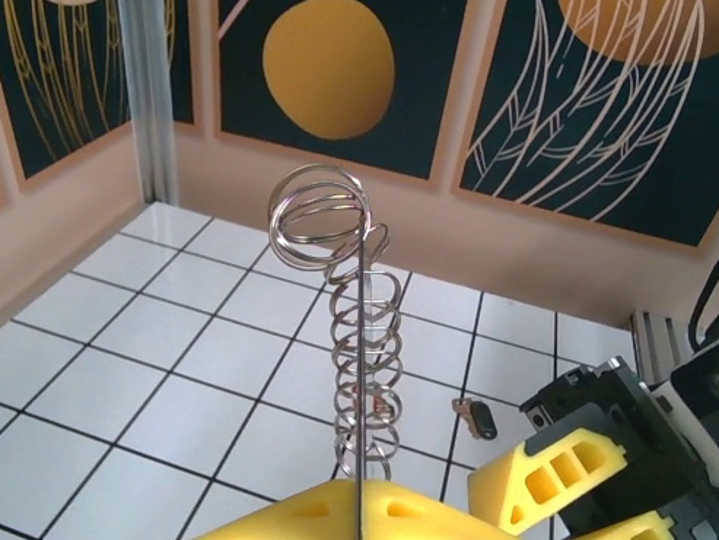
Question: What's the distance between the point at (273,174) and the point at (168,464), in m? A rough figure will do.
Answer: 0.47 meters

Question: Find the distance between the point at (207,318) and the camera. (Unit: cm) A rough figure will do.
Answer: 67 centimeters

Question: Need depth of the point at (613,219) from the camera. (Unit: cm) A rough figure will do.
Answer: 75 centimeters

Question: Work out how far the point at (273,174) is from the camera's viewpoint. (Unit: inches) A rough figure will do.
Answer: 34 inches

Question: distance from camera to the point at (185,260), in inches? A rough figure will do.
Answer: 30 inches

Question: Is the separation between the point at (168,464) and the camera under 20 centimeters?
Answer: no

